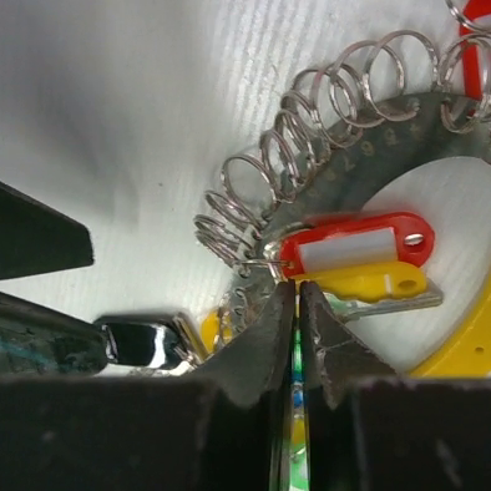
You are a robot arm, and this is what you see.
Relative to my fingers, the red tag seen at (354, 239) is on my right.
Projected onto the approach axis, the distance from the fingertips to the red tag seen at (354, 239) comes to 1.2 cm.
